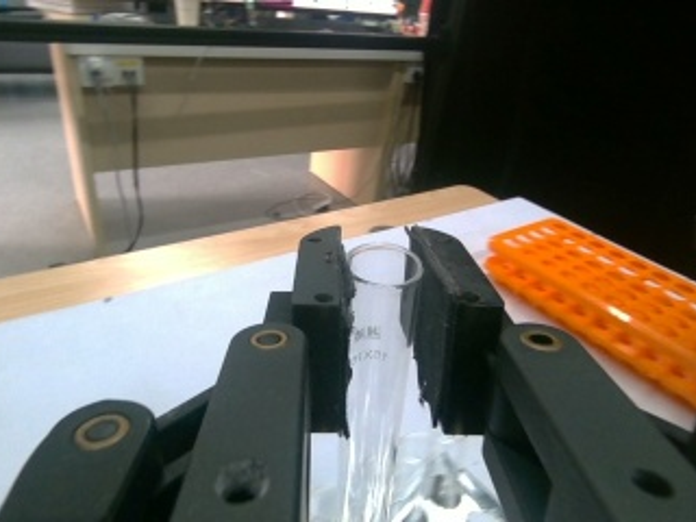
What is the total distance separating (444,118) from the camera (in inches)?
60.81

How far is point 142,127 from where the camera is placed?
1460 millimetres

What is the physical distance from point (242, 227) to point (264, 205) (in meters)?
0.232

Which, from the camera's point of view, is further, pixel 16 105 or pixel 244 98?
pixel 16 105

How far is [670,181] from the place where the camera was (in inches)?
43.03

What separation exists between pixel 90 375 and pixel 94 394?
0.021 metres

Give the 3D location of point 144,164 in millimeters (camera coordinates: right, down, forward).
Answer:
(-670, -319, 1526)

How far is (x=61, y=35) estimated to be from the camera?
1.002 metres

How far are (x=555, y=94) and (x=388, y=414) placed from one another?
55.77 inches

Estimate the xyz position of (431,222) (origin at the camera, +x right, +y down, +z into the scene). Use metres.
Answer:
(0.110, -0.050, 0.629)

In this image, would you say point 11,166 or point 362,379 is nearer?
point 362,379

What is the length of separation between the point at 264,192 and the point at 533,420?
2.261 m

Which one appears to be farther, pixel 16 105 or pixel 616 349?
pixel 16 105

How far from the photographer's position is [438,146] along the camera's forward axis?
5.215 feet

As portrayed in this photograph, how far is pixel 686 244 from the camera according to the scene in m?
1.077

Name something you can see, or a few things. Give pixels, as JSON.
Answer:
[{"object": "glass test tube", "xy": [373, 359]}]

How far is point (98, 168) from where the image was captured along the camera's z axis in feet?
4.773

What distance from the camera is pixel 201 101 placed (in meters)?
1.522
